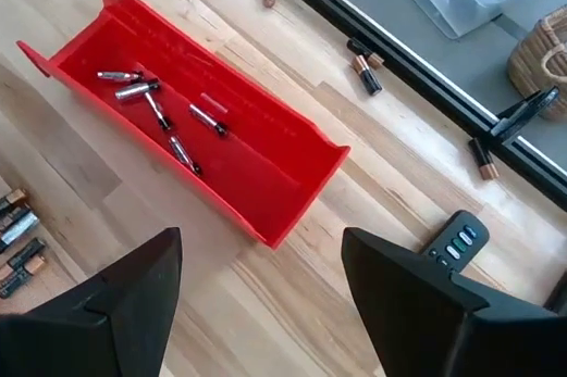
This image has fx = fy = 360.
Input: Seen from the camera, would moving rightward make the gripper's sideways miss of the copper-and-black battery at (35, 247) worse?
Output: Yes
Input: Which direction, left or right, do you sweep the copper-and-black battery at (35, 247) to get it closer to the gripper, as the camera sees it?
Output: Right
